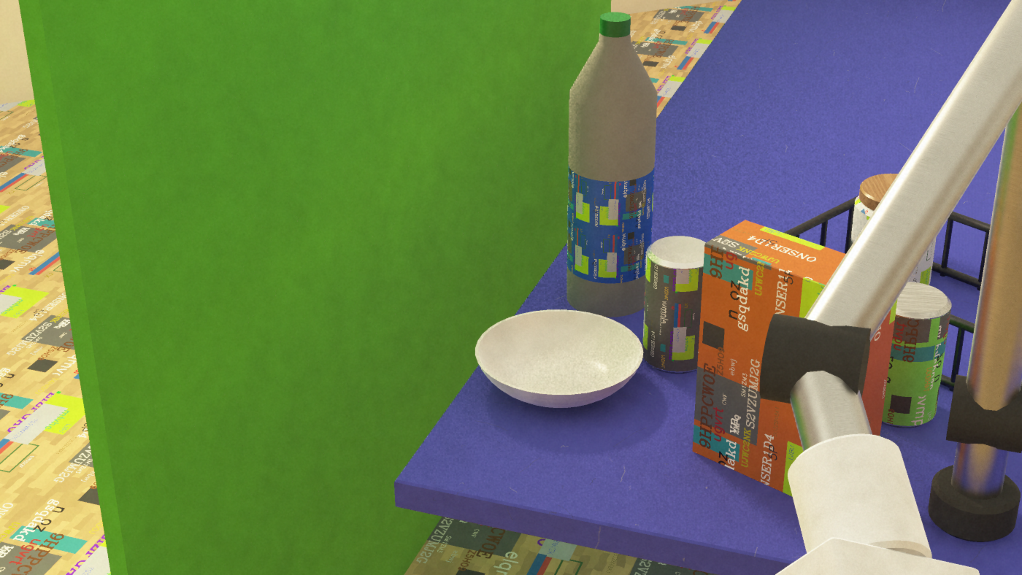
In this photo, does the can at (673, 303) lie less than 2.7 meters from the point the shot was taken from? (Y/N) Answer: Y
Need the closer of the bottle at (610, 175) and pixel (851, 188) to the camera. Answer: bottle at (610, 175)
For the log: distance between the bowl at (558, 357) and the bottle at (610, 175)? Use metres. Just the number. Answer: 0.19
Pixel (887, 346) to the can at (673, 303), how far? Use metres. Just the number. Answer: 0.26
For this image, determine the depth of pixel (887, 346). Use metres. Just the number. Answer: 1.27
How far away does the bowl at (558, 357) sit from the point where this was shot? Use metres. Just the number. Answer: 1.53
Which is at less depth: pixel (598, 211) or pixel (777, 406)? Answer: pixel (777, 406)
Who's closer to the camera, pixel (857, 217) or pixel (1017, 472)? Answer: pixel (1017, 472)
